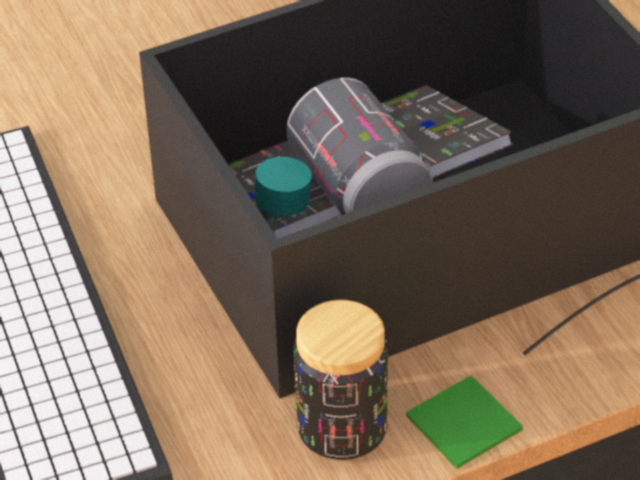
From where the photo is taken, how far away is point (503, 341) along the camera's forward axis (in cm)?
158.8

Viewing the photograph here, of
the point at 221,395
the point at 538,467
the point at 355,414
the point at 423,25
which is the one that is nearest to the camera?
the point at 355,414

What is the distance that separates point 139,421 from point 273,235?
0.197 metres

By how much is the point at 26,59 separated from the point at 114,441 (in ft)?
1.649

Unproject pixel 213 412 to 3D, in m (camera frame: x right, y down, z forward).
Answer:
(-0.085, 0.138, 1.541)

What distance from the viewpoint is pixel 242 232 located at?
1486 mm

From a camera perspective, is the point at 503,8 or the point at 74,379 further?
the point at 503,8

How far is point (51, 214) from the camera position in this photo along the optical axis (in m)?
1.681

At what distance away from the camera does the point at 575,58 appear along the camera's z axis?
170.2cm

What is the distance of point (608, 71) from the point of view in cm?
165.3

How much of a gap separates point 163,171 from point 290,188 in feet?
0.575

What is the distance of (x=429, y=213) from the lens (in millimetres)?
1484

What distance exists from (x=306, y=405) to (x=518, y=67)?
484mm

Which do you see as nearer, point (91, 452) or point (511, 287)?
point (91, 452)

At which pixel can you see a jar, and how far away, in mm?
[354, 146], 1510 mm

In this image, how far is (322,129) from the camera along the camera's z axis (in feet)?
5.044

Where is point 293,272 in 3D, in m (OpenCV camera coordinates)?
(-0.020, 0.025, 1.456)

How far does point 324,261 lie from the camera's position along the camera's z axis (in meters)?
1.464
